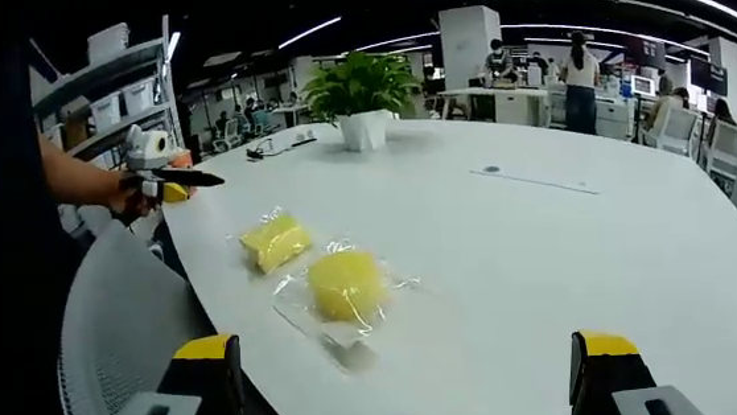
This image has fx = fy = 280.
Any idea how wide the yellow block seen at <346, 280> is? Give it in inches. Probably around 2.8 inches.
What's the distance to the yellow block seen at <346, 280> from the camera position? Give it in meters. 0.267 meters.
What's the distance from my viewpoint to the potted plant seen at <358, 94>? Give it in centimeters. 76.5 centimeters.
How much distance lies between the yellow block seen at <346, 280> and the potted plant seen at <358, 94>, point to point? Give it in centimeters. Somewhere around 65.8 centimeters.
